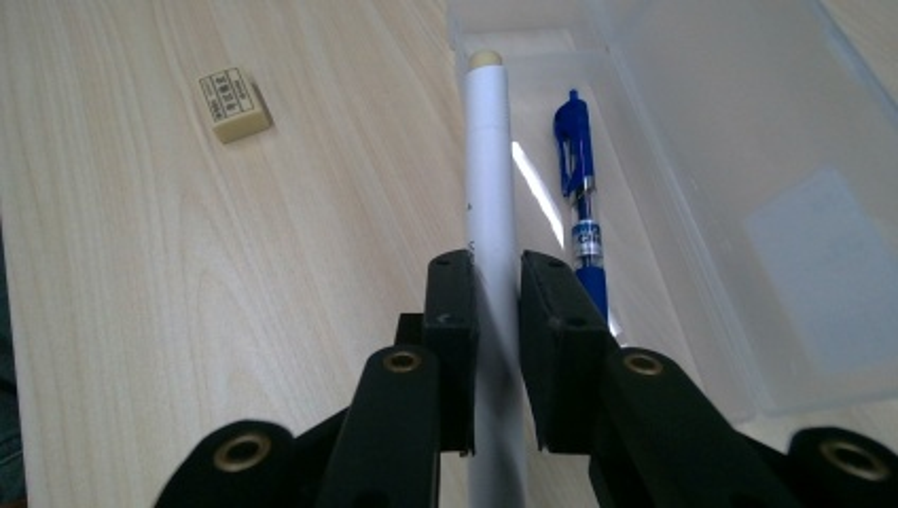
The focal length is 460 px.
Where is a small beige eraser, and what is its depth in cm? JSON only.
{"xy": [234, 102], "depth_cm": 20.2}
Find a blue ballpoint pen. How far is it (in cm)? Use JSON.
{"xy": [577, 178], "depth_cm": 19.7}
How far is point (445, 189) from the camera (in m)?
0.203
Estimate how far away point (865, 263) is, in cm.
12.4
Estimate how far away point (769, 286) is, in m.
0.150
